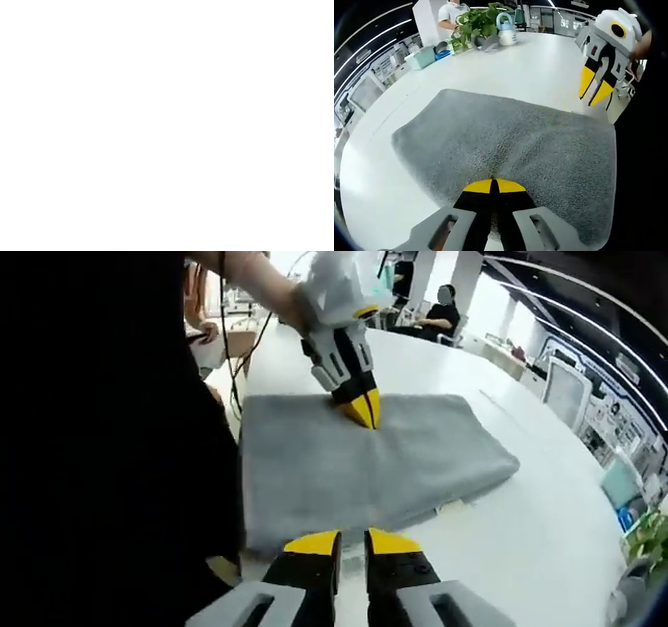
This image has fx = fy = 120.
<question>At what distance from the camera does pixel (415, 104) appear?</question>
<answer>Approximately 26.9cm.</answer>
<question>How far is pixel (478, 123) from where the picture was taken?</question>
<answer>That's 17.0cm.</answer>
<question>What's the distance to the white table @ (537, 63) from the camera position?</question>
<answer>The white table @ (537, 63) sits about 33.2cm away.</answer>
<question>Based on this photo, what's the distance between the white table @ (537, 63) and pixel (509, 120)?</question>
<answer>Just about 27.8cm.</answer>
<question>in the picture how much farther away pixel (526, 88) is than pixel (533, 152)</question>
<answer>10.9cm behind.</answer>
